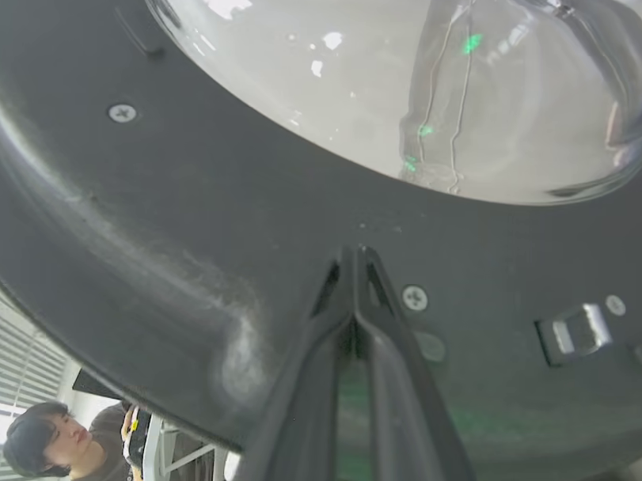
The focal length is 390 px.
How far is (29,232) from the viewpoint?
122 millimetres

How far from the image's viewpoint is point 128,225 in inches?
4.86

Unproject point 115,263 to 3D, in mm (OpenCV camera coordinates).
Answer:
(-62, 7, 122)

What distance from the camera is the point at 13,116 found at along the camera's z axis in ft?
0.433

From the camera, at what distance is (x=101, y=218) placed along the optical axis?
12.4 cm

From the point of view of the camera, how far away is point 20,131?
130 millimetres

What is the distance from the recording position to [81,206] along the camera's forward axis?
124 millimetres

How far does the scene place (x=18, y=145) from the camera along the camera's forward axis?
0.129m

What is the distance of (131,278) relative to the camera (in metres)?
0.121

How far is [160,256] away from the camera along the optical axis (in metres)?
0.121
